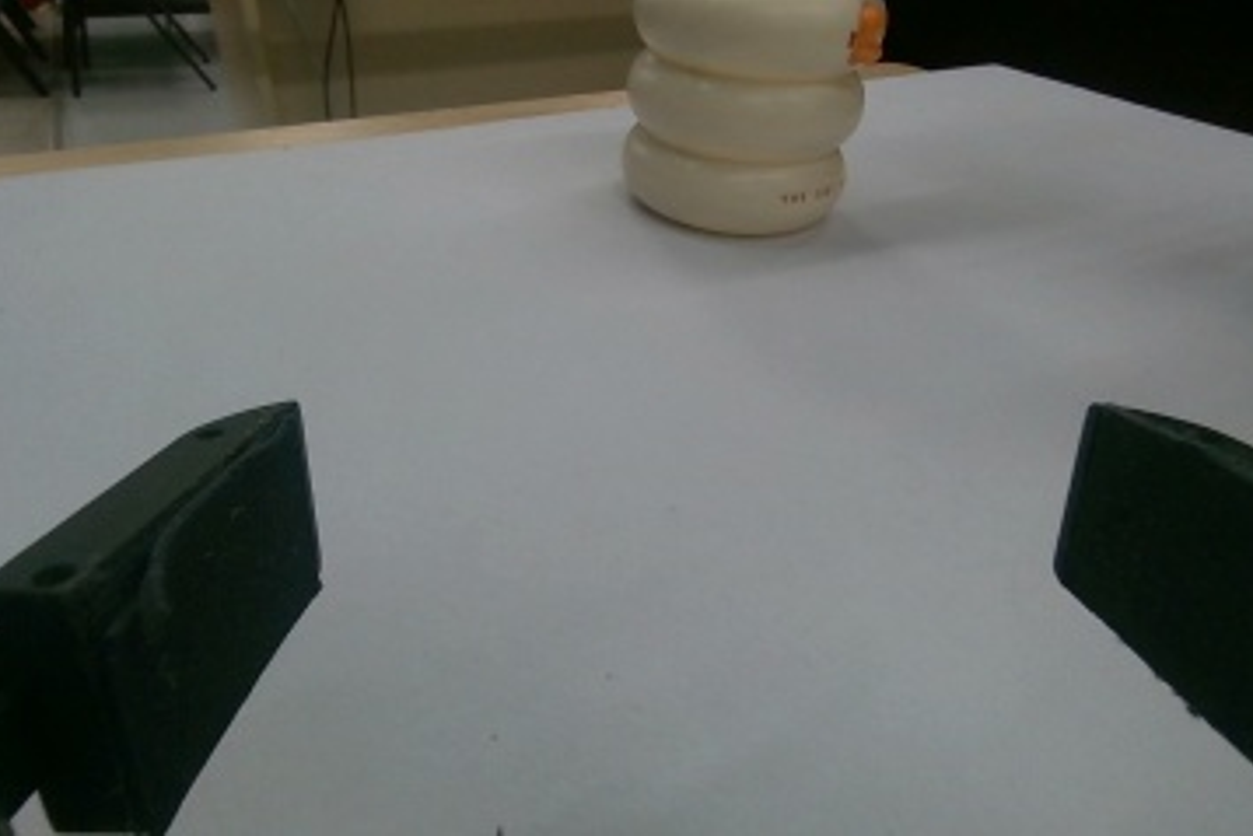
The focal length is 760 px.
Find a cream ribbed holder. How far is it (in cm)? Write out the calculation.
Position in the image: (743, 85)
Edge pixels: (638, 115), (859, 115)
Span in the image = 859 - 638 = 221 px
Real span ≈ 9.2 cm
Distance = focal length · real span / span in the image = 760 · 9.2 / 221 = 31.6 cm
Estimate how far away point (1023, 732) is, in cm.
15.4
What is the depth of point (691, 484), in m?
0.21
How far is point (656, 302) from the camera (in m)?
0.29
